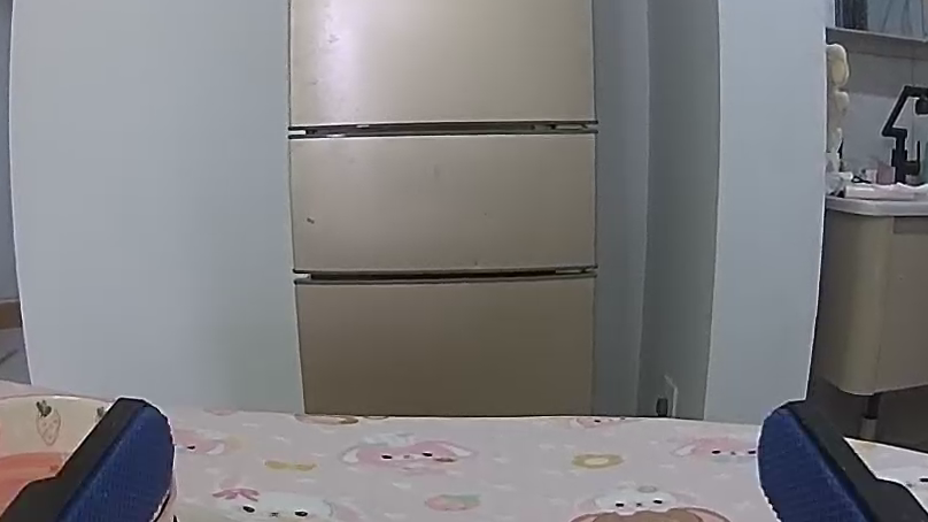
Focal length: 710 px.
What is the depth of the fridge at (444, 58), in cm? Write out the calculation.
Real size ≈ 49.7 cm
Endpoints: (291, 60), (591, 58)
Apparent size = sqrt((591 - 291)^2 + (60 - 58)^2) = 300 px
Depth = focal length * real size / apparent size = 710 * 49.7 / 300 = 117.6 cm
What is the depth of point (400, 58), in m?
1.14
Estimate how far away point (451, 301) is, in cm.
117.1
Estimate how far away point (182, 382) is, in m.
1.69
